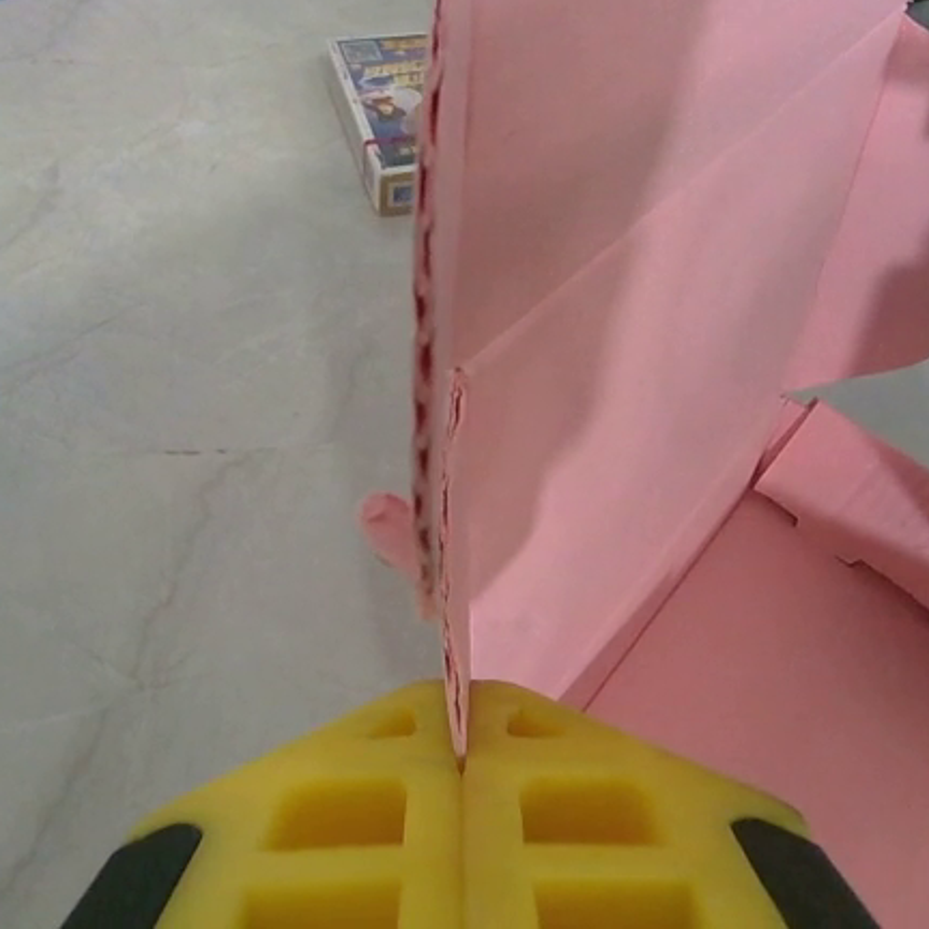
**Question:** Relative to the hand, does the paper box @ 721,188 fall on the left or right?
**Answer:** right

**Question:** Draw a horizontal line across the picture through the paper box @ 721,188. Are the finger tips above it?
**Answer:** no

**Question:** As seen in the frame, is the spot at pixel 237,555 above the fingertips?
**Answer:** yes

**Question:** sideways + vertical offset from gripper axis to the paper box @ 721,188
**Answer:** right by 1.4 inches and up by 2.0 inches

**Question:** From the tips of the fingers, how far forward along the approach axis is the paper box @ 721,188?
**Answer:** 2.0 inches

